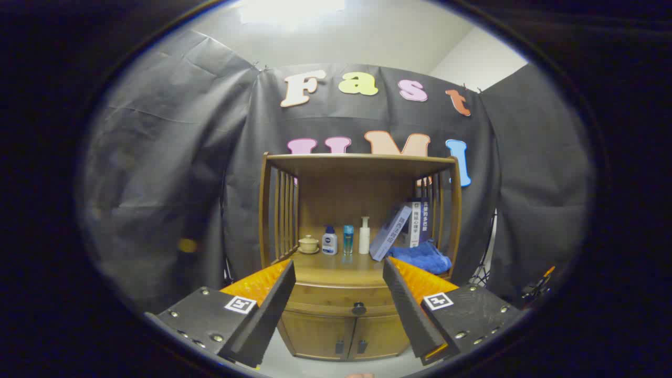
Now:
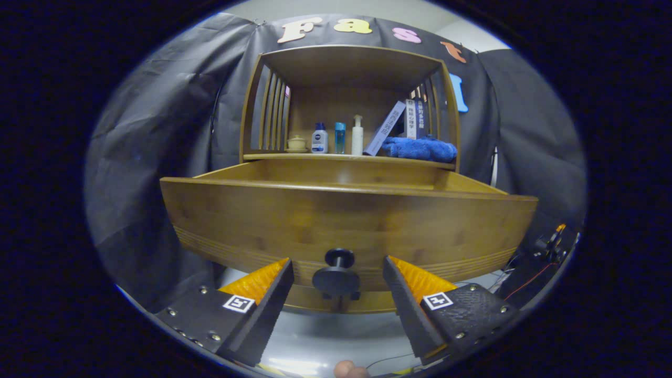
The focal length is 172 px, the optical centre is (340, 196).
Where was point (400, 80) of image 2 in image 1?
[408, 174]
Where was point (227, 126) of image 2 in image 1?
[237, 214]
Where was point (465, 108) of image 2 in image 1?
[468, 181]
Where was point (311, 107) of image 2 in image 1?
[319, 201]
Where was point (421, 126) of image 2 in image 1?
[424, 229]
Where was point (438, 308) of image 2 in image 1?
on the gripper
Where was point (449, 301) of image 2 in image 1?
on the gripper
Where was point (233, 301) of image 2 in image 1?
on the gripper
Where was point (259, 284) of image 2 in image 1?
on the gripper
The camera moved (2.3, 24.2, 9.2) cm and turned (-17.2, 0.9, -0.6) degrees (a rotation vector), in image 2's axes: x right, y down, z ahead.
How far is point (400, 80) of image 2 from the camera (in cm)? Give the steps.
Same point in image 1: (408, 174)
Lens distortion: too large to triangulate
Depth by eye ≈ 49.4 cm
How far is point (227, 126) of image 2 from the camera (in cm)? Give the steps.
Same point in image 1: (237, 214)
Lens distortion: too large to triangulate
Depth by eye ≈ 60.4 cm
